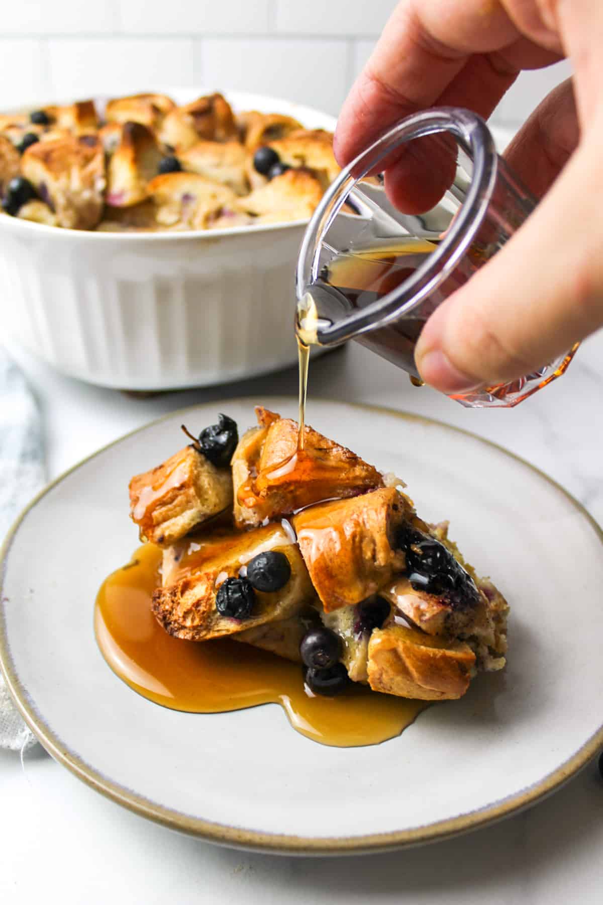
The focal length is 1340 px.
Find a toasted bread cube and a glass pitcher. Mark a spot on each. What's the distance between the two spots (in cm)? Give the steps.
Toasted bread cube: at (218, 566), depth: about 39.0 cm
Glass pitcher: at (409, 251), depth: about 38.1 cm
Gap across the image: about 10.6 cm
Depth gap = 39.0 - 38.1 = 0.9 cm
Distance = sqrt(gap across the image^2 + depth gap^2) = sqrt(10.6^2 + 0.9^2) = 10.6 cm
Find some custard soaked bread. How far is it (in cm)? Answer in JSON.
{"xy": [314, 563], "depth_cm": 36.9}
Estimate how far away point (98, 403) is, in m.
0.537
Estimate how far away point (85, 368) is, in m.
0.510
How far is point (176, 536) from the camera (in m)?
0.406
